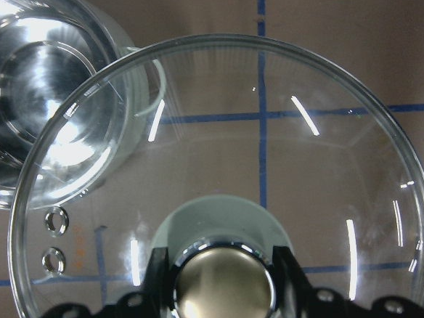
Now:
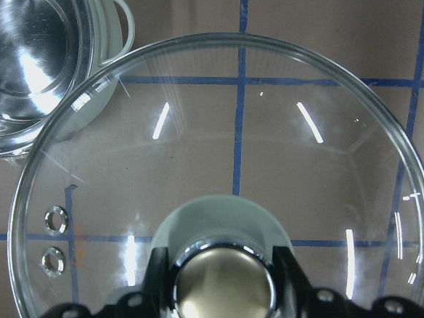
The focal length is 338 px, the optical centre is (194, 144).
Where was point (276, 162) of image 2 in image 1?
[303, 193]
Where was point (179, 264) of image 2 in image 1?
moved
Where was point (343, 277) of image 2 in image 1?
hidden
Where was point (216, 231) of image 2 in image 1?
moved
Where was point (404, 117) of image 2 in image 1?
out of view
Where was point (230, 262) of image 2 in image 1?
moved
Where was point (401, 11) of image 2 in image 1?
[413, 40]
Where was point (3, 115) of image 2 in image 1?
hidden
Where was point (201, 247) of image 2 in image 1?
moved
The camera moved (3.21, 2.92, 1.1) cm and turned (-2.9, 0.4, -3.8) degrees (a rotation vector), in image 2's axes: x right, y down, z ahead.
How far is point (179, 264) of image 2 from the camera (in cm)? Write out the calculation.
Match in image 1: it moved, so can't triangulate
Estimated depth ≈ 13.8 cm
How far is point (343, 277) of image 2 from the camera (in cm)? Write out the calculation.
Match in image 1: hidden, so can't triangulate
Estimated depth ≈ 48.0 cm
